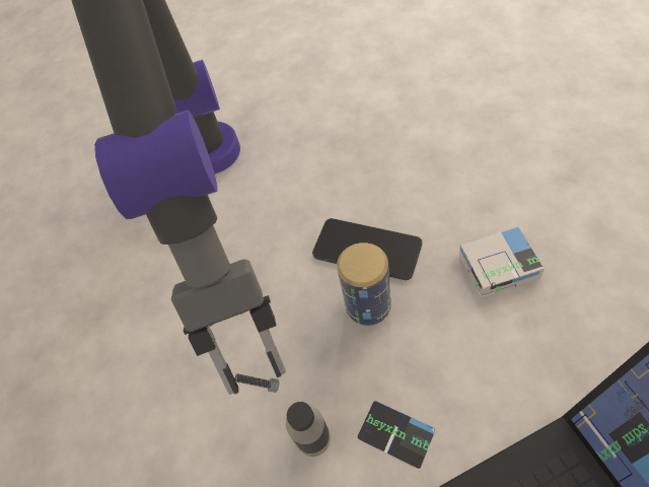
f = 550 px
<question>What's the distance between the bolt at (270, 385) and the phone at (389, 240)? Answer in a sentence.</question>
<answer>The segment joining the bolt at (270, 385) and the phone at (389, 240) has a length of 31.7 cm.</answer>
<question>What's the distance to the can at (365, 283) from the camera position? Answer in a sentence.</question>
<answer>The can at (365, 283) appears at a camera distance of 68.3 cm.</answer>
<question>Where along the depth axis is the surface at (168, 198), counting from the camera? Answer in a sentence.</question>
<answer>The distance between the camera and the surface at (168, 198) comes out to 51.1 cm.</answer>
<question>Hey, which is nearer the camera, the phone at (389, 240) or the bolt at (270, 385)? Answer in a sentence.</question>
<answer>Between the bolt at (270, 385) and the phone at (389, 240), the nearer to the camera turns out to be the bolt.</answer>
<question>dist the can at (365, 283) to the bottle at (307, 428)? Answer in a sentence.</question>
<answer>Taking depth into account, the can at (365, 283) and the bottle at (307, 428) are 18.5 cm apart.</answer>
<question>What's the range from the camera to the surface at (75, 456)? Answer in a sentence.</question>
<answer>The image puts the surface at (75, 456) at a depth of 73.5 cm.</answer>
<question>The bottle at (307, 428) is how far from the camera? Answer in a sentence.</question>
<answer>Relative to the camera, the bottle at (307, 428) sits at a depth of 61.9 cm.</answer>
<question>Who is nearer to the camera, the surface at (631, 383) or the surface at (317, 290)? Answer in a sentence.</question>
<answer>The nearer to the camera, of the surface at (631, 383) and the surface at (317, 290), is the surface at (631, 383).</answer>
